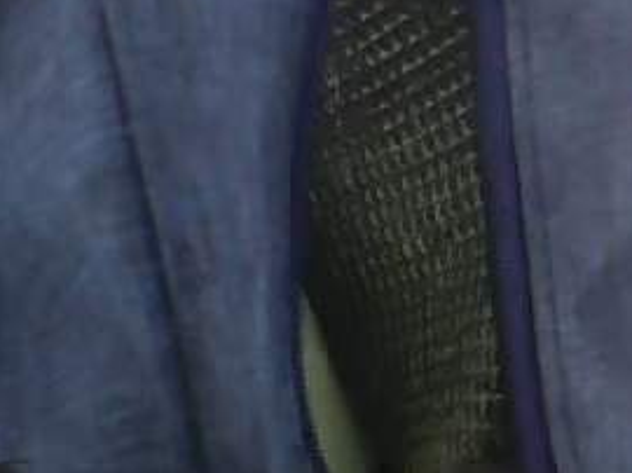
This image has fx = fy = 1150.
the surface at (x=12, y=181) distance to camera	4 inches
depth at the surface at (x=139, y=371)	4 inches
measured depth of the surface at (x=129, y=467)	4 inches
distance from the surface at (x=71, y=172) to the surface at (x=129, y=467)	1 inch
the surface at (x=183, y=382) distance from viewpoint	4 inches
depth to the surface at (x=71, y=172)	4 inches
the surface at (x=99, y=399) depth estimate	4 inches
